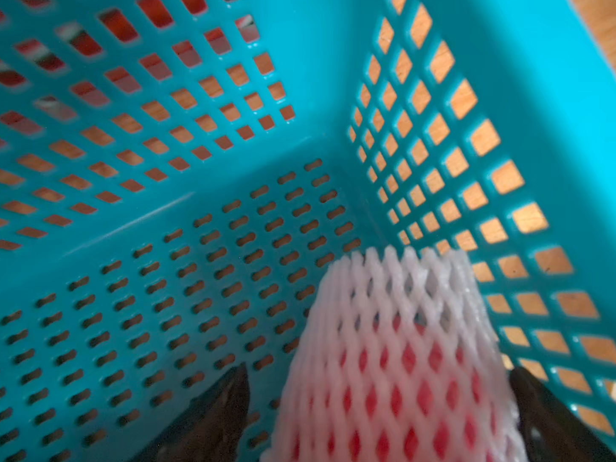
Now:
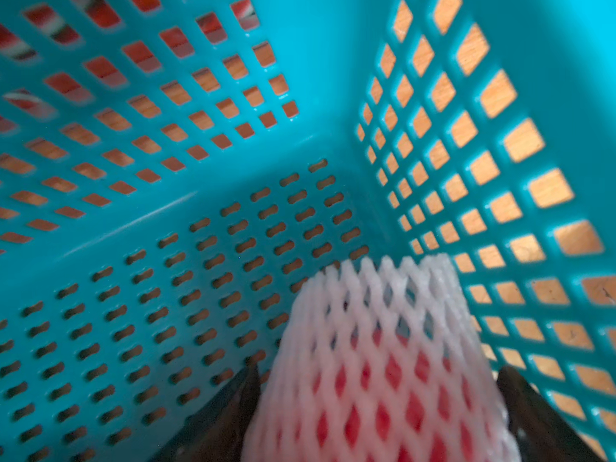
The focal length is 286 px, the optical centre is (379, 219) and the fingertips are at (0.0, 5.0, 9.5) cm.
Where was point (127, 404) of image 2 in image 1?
[135, 388]
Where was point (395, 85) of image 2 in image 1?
[381, 91]
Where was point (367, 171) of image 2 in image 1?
[358, 169]
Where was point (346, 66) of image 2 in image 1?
[338, 73]
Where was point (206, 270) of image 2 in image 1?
[209, 262]
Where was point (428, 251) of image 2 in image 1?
[414, 241]
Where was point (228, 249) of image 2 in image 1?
[229, 243]
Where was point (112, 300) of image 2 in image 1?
[121, 291]
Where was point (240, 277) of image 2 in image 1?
[241, 269]
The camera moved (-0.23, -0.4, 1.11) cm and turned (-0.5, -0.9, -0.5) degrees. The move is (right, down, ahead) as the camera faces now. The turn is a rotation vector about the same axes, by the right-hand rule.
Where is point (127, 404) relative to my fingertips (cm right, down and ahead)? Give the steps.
Same point in image 1: (135, 388)
Lens distortion: small
Corrected for the turn = (135, 388) rotated by (0.5, 0.9, 0.5) degrees = (142, 380)
Shift in y = 380 - 404 = -24 px
Pixels from centre = 380 - 219 = 161 px
Depth = (focal length * move down - pixels from centre * move ahead) / shift = (286 * (-0.4) - 161 * 1.11) / (-24) = (-114.4 - 178.71) / (-24) = -293.11 / (-24) = 12.2 cm
Right of the camera ≈ -10.8 cm
Down from the camera ≈ 7.4 cm
From the fingertips = (right, down, depth) - fingertips = (-10.8, 7.4, 12.2) - (0.0, 5.0, 9.5) = (-10.8, 2.4, 2.7) cm
Is that point where the fingertips would close? no
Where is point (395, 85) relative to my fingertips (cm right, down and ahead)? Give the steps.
Same point in image 1: (381, 91)
Lens distortion: small
Corrected for the turn = (381, 91) rotated by (0.5, 0.9, 0.5) degrees = (387, 88)
Shift in x = 387 - 395 = -8 px, too small to triangulate
Estimated depth ≈ 9.5 cm
Right of the camera ≈ 0.5 cm
Down from the camera ≈ -4.2 cm
From the fingertips = (right, down, depth) - fingertips = (0.5, -4.2, 9.5) - (0.0, 5.0, 9.5) = (0.5, -9.2, 0.0) cm
Is that point where the fingertips would close? no
